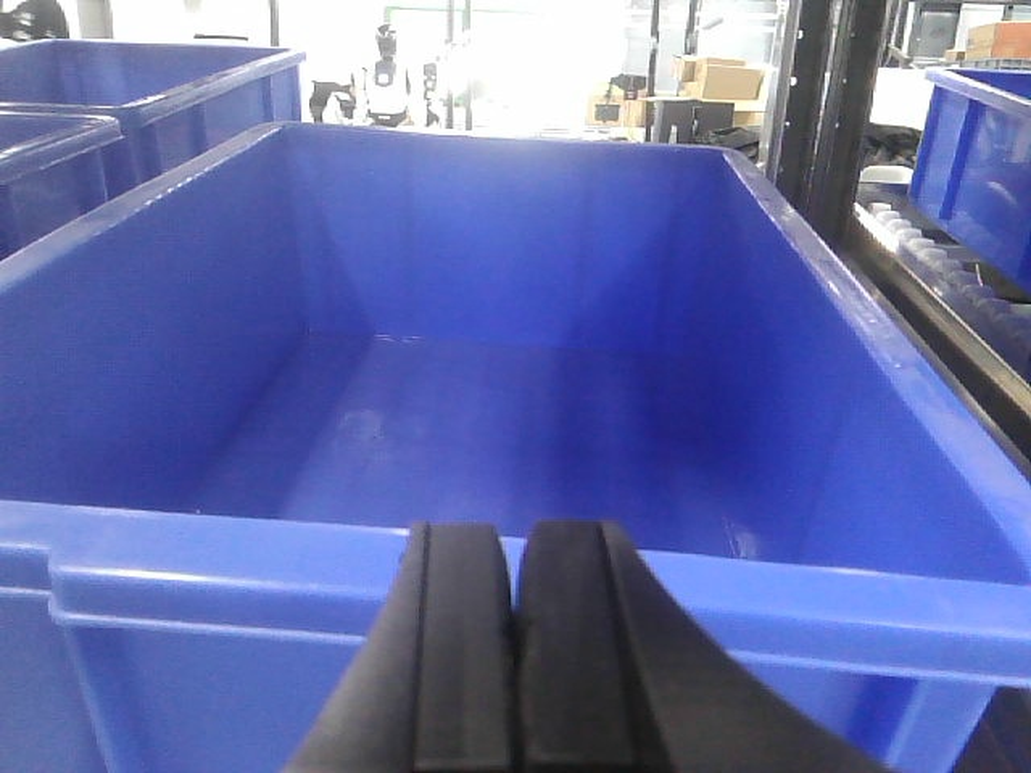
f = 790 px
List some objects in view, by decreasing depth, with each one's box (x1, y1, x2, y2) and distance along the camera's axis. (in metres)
blue plastic bin: [910, 69, 1031, 291], 0.918 m
blue plastic bin: [0, 40, 304, 193], 0.692 m
blue plastic bin: [0, 111, 124, 259], 0.535 m
blue plastic bin: [0, 124, 1031, 773], 0.515 m

